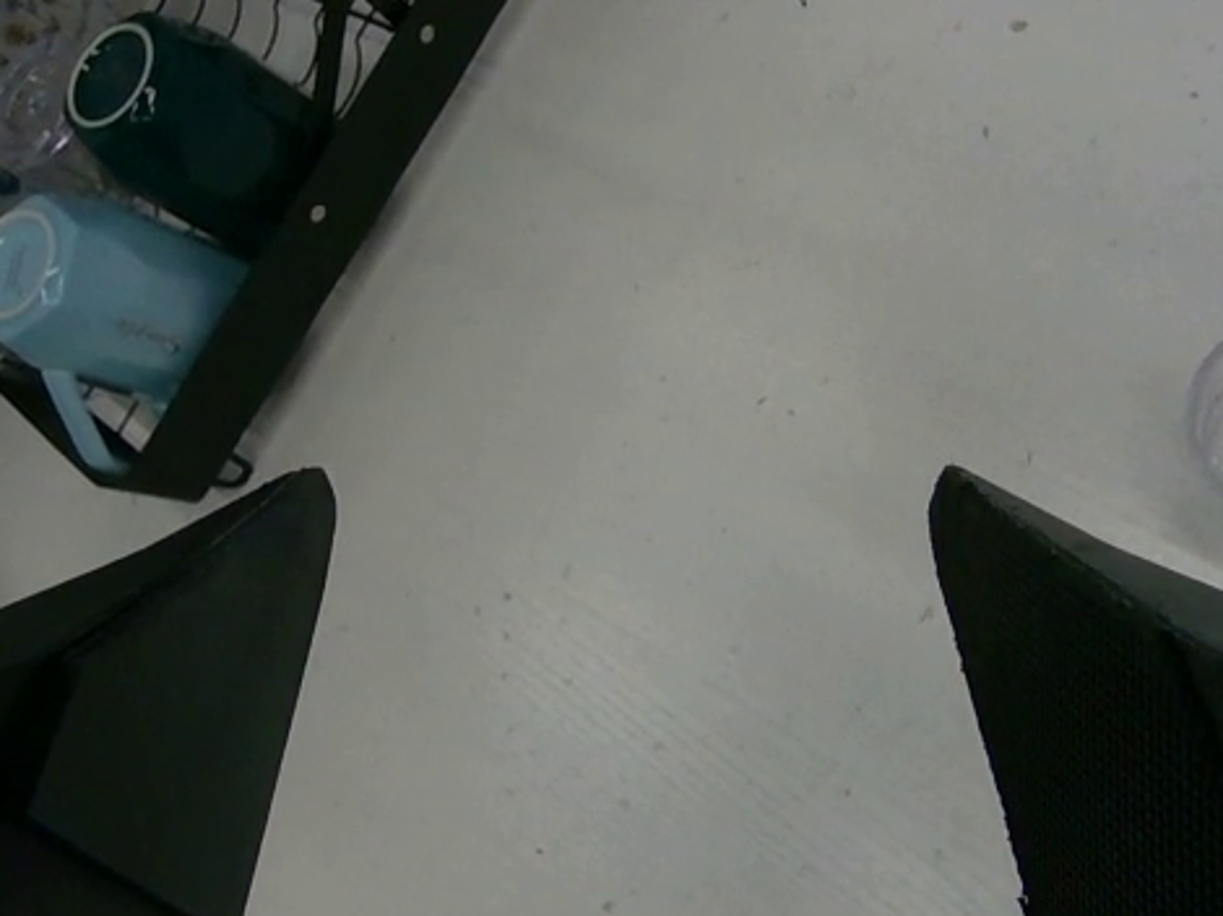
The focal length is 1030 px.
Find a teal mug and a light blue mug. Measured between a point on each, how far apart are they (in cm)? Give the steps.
Teal mug: pixel (178, 110), depth ≈ 40.3 cm
Light blue mug: pixel (97, 292), depth ≈ 40.1 cm
Offset across the image ≈ 7.9 cm
Depth offset = 40.3 − 40.1 = 0.2 cm
Straight-line distance = √(offset across the image² + depth offset²) = √(7.9² + 0.2²) = 7.9 cm
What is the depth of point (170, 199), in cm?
42.5
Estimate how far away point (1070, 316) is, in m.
0.366
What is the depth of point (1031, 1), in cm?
40.4
